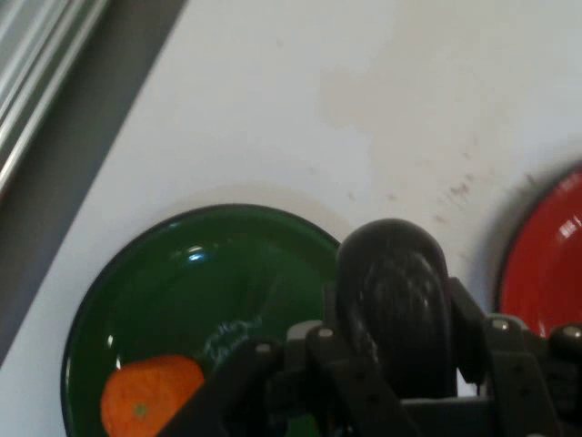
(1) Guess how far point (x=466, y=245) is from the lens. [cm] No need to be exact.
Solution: Roughly 39 cm
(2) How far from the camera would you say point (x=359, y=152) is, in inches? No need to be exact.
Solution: Roughly 16 in
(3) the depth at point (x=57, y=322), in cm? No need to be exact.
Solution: Roughly 42 cm
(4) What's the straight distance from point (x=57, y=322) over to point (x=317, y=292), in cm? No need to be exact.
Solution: Roughly 20 cm
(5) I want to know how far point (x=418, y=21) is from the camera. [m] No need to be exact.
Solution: Roughly 0.43 m
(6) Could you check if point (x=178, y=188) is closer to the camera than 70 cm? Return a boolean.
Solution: True
